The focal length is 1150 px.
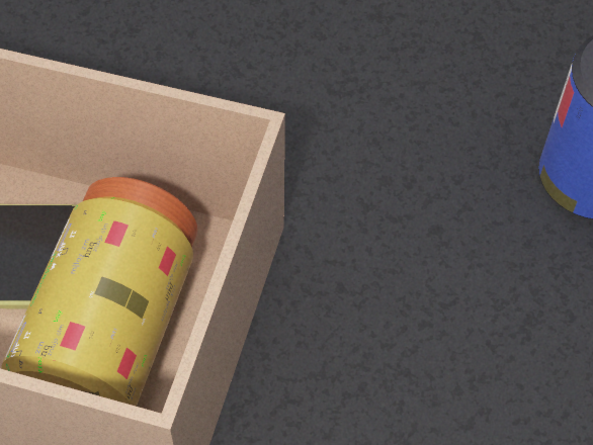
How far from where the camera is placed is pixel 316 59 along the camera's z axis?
83.3 cm

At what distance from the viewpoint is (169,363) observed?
2.289 feet

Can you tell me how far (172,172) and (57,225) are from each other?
0.279 feet

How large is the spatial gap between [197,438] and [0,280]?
0.587ft

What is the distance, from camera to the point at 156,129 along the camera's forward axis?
692 mm

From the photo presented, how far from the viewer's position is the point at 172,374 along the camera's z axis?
694 millimetres

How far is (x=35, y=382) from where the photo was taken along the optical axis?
56.2 cm

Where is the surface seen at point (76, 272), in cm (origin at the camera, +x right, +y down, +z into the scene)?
(-12.4, 2.8, 64.2)

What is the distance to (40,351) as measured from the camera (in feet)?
2.018

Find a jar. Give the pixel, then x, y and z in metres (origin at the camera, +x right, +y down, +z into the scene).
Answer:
(107, 291), at (-0.105, 0.039, 0.636)

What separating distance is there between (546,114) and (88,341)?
371mm

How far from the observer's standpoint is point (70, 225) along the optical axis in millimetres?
673

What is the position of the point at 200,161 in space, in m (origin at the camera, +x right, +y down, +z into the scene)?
(-0.059, -0.038, 0.706)

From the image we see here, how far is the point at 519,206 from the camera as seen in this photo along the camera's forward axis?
76.7cm

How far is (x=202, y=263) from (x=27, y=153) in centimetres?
13.9
